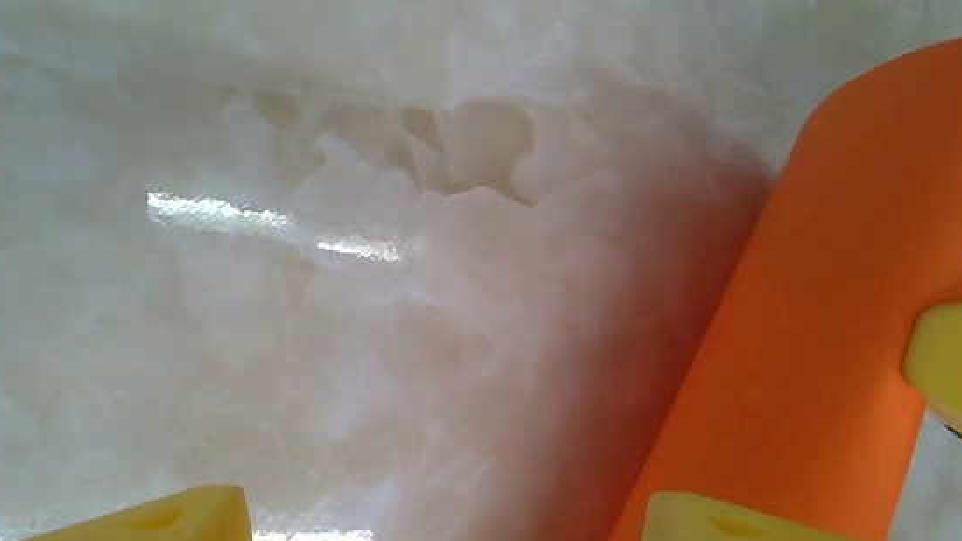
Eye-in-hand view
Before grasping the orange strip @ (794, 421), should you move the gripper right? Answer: Yes
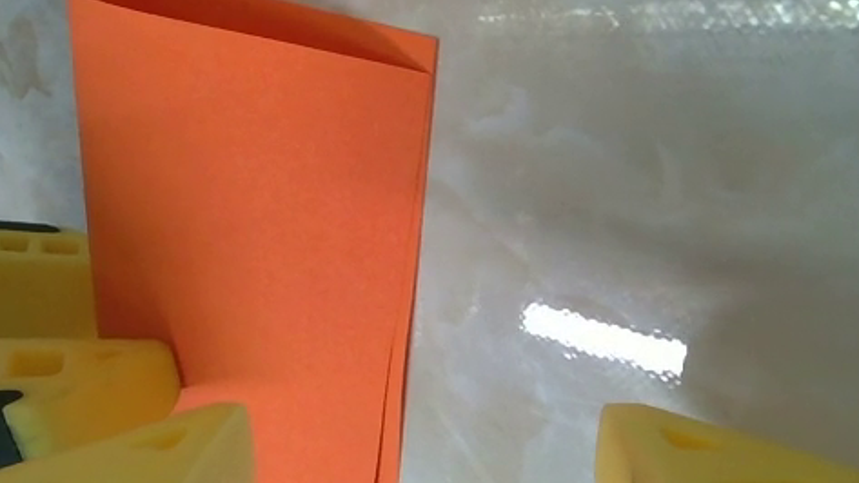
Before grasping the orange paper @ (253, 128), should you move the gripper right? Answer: No
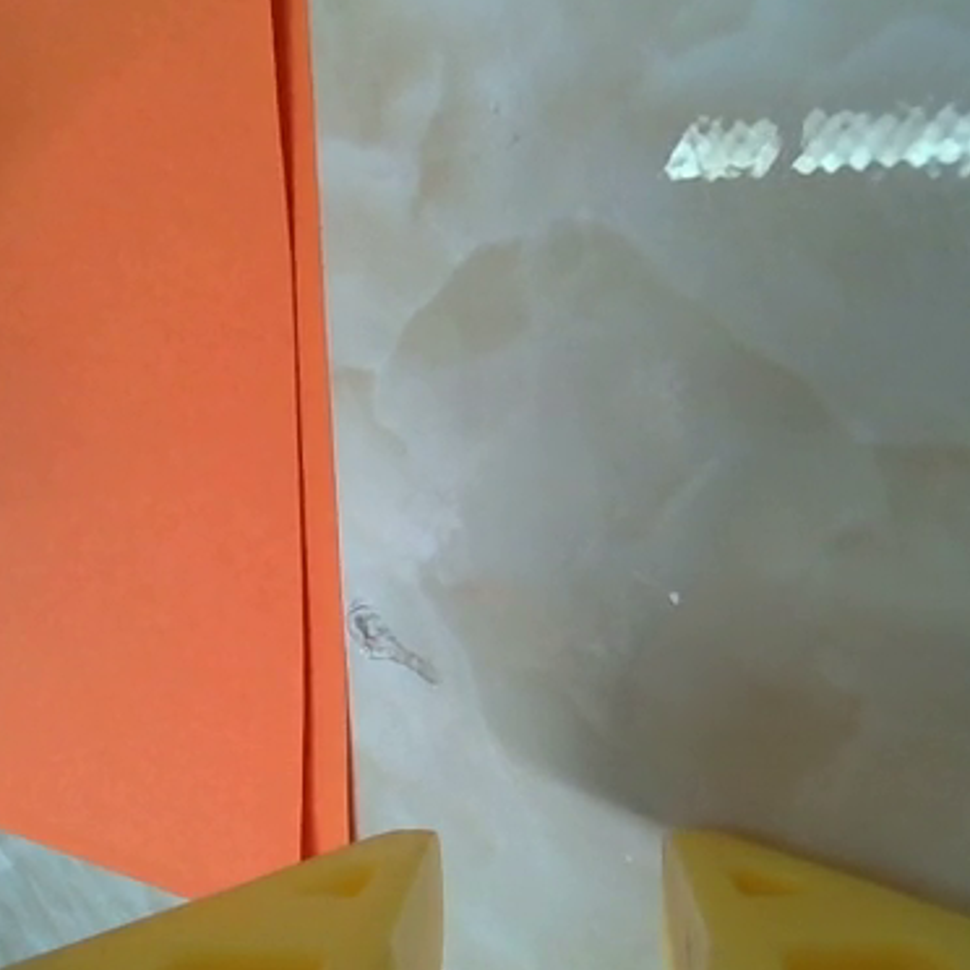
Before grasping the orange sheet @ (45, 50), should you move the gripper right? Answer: No
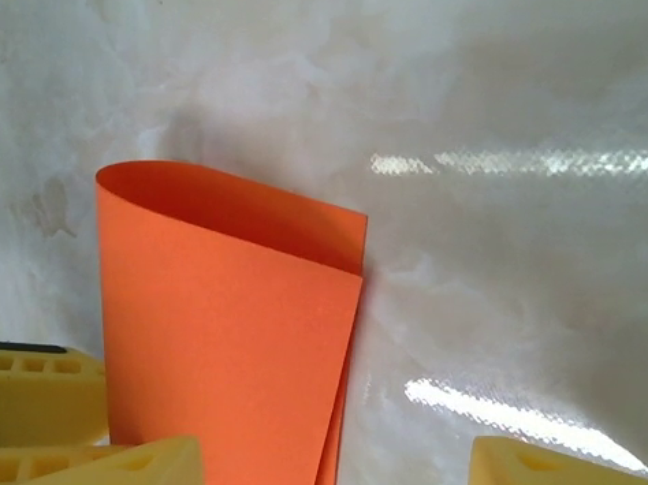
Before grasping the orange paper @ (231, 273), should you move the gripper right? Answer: No
